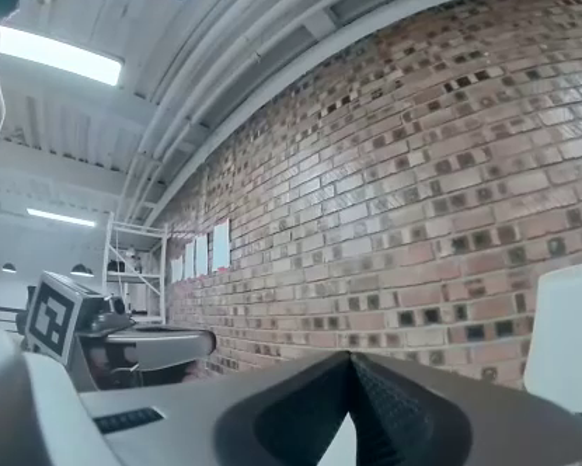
the spot at pixel <313, 302> vs the spot at pixel <191, 271> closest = The spot at pixel <313, 302>
the spot at pixel <470, 187> vs the spot at pixel <244, 273> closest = The spot at pixel <470, 187>
the spot at pixel <299, 268> vs the spot at pixel <404, 150> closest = The spot at pixel <404, 150>
the spot at pixel <366, 336> camera distance = 57.9 cm
Euclidean the spot at pixel <313, 302>–the spot at pixel <404, 150> = 61.8 cm
direct distance the spot at pixel <366, 336>–the spot at pixel <299, 268> = 36.1 cm
